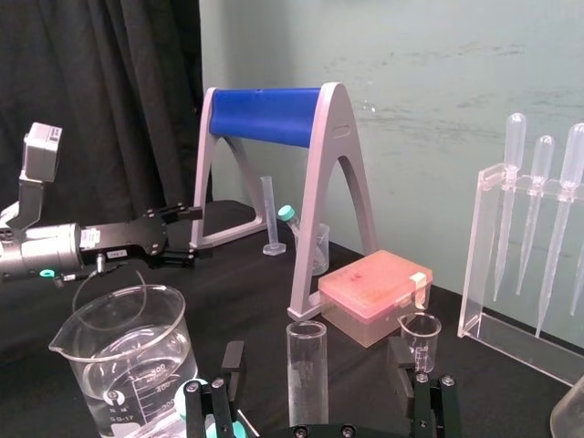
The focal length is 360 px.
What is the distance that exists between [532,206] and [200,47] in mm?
1124

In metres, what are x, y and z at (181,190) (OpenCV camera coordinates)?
(-0.308, -0.093, 0.967)

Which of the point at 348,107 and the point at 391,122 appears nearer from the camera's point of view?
the point at 348,107

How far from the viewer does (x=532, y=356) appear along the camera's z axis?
36.2 centimetres

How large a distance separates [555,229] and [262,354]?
0.314m

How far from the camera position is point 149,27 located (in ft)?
2.766

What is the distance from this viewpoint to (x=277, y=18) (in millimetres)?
974

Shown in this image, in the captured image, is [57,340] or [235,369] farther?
[57,340]

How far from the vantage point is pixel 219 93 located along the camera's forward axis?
57.6 cm

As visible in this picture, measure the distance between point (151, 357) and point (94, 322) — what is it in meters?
0.074

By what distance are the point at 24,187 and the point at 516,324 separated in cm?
53.6

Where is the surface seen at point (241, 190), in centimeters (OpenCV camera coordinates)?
(-20.9, -13.4, 138.9)

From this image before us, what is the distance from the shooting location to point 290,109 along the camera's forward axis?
1.449 ft

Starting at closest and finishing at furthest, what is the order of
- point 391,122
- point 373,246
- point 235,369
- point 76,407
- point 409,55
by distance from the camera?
point 235,369 → point 76,407 → point 373,246 → point 409,55 → point 391,122

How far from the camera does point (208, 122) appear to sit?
59.6cm

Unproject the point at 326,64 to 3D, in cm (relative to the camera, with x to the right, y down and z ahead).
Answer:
(7.6, -40.0, 89.1)

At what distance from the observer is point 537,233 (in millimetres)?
603

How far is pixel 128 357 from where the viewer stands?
25.1cm

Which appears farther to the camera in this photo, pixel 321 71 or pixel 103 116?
pixel 103 116

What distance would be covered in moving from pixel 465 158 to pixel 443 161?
0.156 ft

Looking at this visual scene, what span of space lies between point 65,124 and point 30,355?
861 millimetres

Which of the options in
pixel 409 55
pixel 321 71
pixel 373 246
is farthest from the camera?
pixel 321 71

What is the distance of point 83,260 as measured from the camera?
16.24 inches
